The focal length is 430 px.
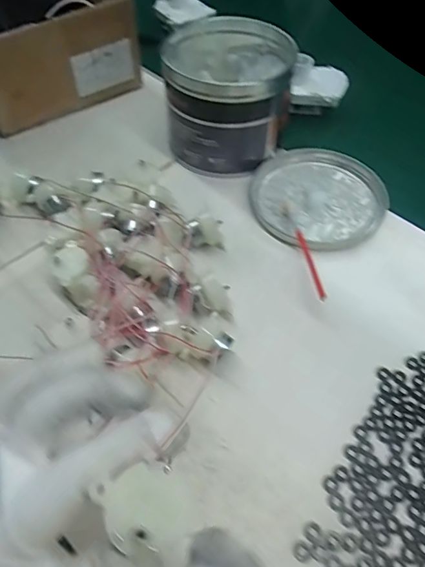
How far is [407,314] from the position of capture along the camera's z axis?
355 millimetres

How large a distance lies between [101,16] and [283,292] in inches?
13.57

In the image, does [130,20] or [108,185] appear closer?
[108,185]

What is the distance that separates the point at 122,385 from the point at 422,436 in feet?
0.722

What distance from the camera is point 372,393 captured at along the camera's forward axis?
0.316m

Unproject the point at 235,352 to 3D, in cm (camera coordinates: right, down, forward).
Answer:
(1.8, 5.3, 33.3)

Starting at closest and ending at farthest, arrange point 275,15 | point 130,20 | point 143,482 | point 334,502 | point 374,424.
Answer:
1. point 143,482
2. point 334,502
3. point 374,424
4. point 130,20
5. point 275,15

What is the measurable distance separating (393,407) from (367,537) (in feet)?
0.290

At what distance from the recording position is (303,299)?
0.369 meters

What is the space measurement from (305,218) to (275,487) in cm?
24.0

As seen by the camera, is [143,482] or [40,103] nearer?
[143,482]

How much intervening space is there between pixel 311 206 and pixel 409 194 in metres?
0.676

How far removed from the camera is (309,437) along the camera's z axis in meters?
0.299

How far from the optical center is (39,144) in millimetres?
501

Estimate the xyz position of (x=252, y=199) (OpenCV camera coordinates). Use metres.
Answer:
(0.040, -0.084, 0.433)

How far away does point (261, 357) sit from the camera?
1.096 ft

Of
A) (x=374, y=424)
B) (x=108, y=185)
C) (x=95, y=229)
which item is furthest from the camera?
(x=108, y=185)

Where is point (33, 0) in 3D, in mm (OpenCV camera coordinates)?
(-235, -371, 568)

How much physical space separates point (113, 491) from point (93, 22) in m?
0.460

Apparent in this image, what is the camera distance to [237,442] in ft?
0.969

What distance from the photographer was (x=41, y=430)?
7.09 inches

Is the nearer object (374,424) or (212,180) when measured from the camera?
(374,424)

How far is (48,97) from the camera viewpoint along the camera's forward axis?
0.479 m
